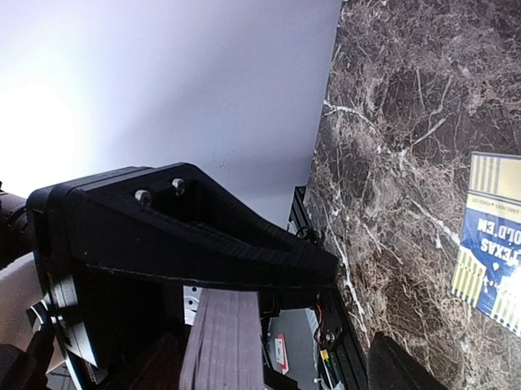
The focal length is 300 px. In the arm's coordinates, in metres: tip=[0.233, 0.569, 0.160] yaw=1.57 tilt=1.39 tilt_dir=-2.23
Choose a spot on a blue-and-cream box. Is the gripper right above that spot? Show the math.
Blue-and-cream box: at (510, 256)
Where the gripper would land: (274, 354)
Gap right in the picture ≈ 0.004 m
Gap up in the picture ≈ 0.028 m
Picture right, in the arm's axes = (cos(yaw), sin(yaw)) = (cos(1.57), sin(1.57)) = (0.001, 1.000)
Picture up, in the arm's axes = (-sin(yaw), cos(yaw)) = (-1.000, 0.001)
Move = gap right × picture right + gap up × picture up = 0.004 × (0.001, 1.000) + 0.028 × (-1.000, 0.001) = (-0.028, 0.004) m
New position = tip + move = (0.233, 0.569) + (-0.028, 0.004) = (0.205, 0.573) m
Distance to move = √((-0.028)² + 0.004²) = 0.028 m
Lined up (within 0.02 m)? 0.028 ≥ 0.02, so no
